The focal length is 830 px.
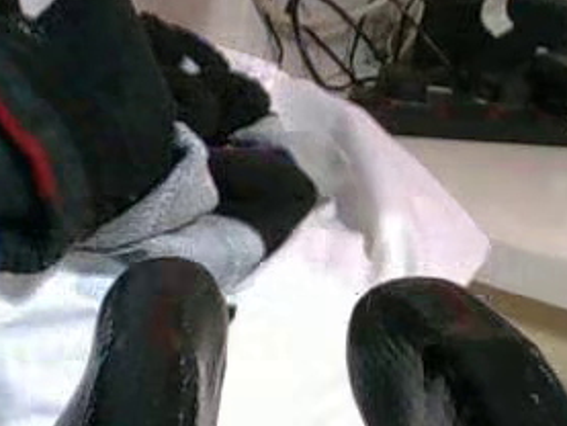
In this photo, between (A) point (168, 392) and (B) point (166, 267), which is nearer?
(A) point (168, 392)

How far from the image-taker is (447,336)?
3.22 inches

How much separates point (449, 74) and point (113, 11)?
1.968 feet

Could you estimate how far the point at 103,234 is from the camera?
18.8 centimetres

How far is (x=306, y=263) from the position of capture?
0.735 feet

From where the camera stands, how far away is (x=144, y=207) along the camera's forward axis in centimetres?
19.2

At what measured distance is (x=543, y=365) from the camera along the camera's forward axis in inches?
3.09

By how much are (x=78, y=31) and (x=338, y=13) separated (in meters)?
0.618

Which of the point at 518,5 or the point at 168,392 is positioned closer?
the point at 168,392

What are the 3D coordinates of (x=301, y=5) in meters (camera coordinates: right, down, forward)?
(0.014, -0.177, 0.711)

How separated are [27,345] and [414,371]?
117mm

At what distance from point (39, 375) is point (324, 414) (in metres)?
0.070

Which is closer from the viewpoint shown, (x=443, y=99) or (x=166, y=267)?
(x=166, y=267)

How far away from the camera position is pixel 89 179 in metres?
0.183

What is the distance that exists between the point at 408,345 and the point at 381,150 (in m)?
0.214

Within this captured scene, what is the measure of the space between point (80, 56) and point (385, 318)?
0.125 metres

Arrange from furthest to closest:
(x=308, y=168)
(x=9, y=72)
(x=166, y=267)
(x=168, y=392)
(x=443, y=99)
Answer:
(x=443, y=99)
(x=308, y=168)
(x=9, y=72)
(x=166, y=267)
(x=168, y=392)

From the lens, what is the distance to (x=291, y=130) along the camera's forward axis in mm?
300

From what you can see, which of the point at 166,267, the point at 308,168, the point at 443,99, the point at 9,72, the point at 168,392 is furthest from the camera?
the point at 443,99

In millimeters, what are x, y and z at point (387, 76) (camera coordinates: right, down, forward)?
(89, -118, 726)

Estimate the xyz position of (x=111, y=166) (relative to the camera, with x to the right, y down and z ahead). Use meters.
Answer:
(-0.040, -0.011, 0.187)

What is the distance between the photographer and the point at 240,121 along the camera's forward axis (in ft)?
0.895

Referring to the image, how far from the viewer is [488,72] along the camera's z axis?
2.554ft
